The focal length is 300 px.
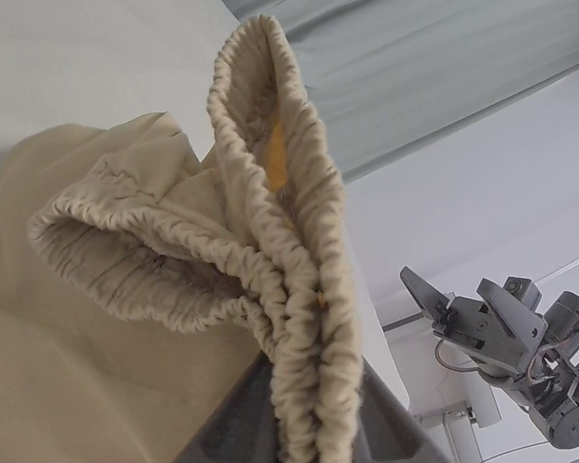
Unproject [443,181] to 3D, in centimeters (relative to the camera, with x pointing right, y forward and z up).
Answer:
(108.9, 196.8, 33.2)

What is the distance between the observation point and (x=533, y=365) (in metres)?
0.246

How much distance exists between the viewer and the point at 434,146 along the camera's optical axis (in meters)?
1.975

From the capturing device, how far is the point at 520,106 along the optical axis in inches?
67.78

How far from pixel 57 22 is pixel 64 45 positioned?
3.2 centimetres

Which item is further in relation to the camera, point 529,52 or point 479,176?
point 479,176

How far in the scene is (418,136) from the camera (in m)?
1.902

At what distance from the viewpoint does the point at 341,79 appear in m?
1.365

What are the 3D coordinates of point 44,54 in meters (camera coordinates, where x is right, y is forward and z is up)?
(-0.230, 0.204, 0.154)

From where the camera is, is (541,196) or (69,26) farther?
(541,196)

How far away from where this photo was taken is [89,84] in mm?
252

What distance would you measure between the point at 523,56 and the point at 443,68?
2.047 feet

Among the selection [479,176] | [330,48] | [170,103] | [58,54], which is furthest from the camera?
[479,176]

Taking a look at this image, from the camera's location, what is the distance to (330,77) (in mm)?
1348

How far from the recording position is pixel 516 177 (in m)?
1.776

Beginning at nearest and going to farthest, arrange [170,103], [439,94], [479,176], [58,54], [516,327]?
1. [516,327]
2. [58,54]
3. [170,103]
4. [439,94]
5. [479,176]

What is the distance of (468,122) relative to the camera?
1854mm

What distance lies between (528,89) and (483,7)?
981 mm

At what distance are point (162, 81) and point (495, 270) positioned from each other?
238.6 cm

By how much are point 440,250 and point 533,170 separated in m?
0.891

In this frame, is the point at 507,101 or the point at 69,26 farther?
the point at 507,101

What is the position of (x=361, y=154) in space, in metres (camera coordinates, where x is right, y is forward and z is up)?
(0.489, 1.983, 0.520)

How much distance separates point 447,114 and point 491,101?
0.361 m
